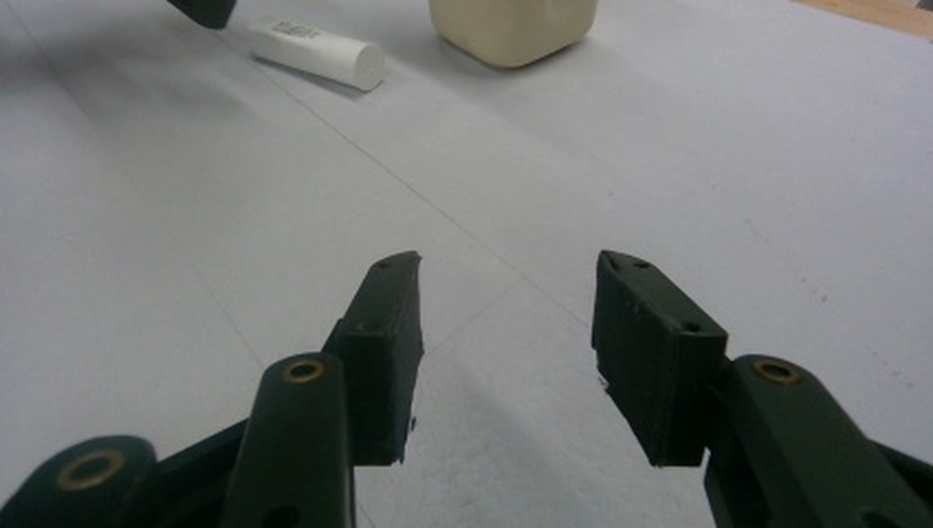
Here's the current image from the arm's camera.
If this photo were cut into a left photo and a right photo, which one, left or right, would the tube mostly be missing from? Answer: right
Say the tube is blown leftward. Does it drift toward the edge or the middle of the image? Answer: the edge
